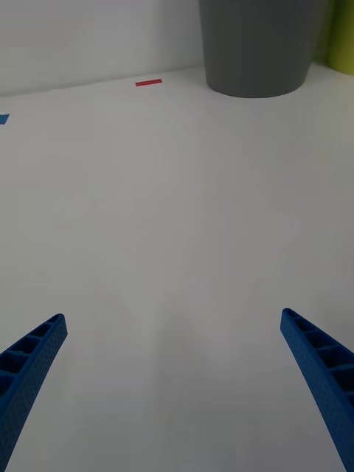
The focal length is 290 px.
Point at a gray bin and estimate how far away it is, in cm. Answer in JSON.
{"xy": [259, 44], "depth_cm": 37.1}
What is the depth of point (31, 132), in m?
0.41
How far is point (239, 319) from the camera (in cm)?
18.6
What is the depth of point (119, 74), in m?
0.52
